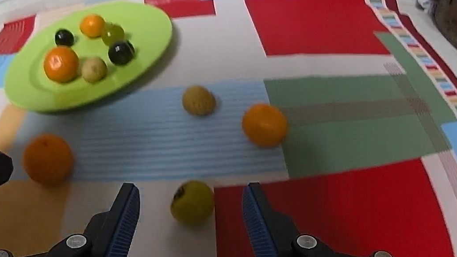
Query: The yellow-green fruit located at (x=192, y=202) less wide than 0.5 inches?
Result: No
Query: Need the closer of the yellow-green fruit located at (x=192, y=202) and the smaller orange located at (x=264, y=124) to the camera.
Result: yellow-green fruit
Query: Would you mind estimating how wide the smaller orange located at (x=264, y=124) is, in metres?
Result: 0.034
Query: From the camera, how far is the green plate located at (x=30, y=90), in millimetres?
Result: 267
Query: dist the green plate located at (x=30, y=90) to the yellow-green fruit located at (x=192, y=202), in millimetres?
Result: 226
